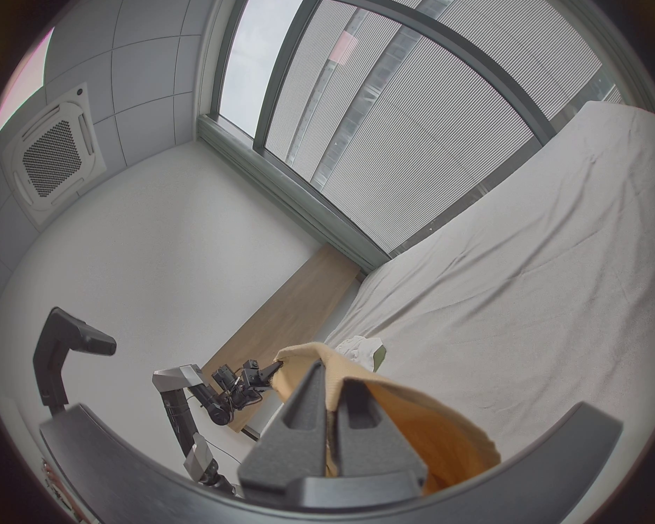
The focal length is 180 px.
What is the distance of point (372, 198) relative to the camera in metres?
1.30

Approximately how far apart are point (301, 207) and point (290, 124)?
0.71 meters

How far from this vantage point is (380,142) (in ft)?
3.38

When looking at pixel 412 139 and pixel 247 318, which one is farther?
pixel 247 318

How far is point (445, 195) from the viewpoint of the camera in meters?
0.99

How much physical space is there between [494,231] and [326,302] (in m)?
1.11

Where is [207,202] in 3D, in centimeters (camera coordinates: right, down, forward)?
(-104.7, -51.8, 137.2)

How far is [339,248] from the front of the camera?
1.57 metres

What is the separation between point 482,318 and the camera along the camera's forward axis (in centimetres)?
34.7

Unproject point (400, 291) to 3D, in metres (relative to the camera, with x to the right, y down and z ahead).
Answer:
(0.357, 0.145, 0.850)

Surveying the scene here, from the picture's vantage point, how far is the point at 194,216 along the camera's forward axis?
1.27m

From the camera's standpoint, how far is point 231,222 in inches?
54.97

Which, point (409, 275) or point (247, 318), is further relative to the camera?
point (247, 318)

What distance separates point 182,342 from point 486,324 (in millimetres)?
1398

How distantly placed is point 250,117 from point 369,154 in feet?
4.28

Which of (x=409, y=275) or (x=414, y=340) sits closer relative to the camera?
(x=414, y=340)

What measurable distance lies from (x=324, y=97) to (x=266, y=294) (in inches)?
57.68

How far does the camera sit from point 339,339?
100.4cm

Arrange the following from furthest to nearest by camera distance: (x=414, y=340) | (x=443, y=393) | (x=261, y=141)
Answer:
(x=261, y=141)
(x=414, y=340)
(x=443, y=393)

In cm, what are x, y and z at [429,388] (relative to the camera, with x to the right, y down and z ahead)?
(24.0, 29.6, 33.9)

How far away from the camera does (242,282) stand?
47.99 inches

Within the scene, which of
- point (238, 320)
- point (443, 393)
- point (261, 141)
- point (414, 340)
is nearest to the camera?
point (443, 393)

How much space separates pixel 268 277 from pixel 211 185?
106.3cm
